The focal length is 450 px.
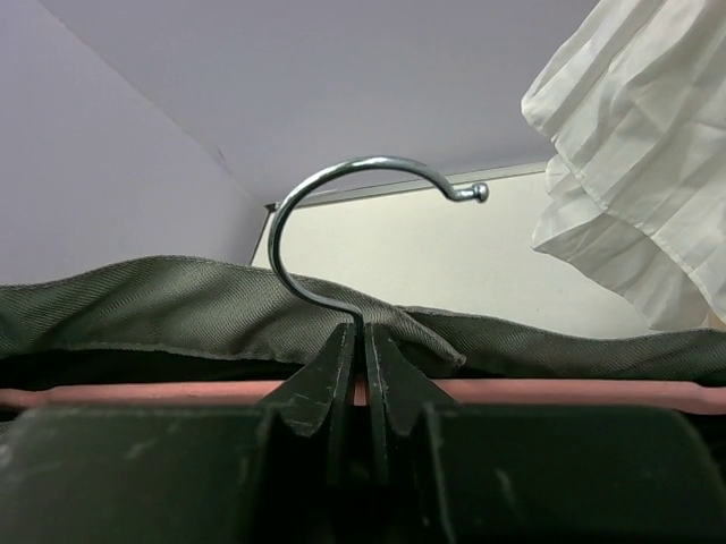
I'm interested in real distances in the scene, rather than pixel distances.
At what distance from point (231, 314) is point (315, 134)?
71.7 centimetres

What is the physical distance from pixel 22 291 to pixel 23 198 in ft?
2.152

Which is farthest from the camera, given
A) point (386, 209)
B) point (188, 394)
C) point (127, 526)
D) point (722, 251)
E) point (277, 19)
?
point (386, 209)

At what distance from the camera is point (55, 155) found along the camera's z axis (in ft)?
2.250

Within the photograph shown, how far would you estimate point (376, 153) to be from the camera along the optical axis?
0.828 meters

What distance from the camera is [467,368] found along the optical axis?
6.12 inches

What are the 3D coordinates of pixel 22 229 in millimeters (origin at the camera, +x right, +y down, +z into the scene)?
(-493, -60, 644)

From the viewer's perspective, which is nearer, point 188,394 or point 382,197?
point 188,394

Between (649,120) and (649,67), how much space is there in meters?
0.031

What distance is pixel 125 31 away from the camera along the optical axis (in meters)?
0.696

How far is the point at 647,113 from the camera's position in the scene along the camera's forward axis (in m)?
0.219

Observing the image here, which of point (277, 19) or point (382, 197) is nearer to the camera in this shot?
point (277, 19)

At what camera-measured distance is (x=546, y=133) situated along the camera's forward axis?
0.939ft

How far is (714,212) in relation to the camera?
9.14 inches

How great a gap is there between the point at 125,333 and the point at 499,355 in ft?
0.421

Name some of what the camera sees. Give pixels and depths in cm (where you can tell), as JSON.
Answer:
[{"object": "metal hook", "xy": [331, 172]}, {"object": "pink bar", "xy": [136, 393], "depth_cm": 13.9}]

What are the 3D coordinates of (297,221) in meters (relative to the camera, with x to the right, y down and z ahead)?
(-0.134, -0.105, 0.960)

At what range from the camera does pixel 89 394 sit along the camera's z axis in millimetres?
139
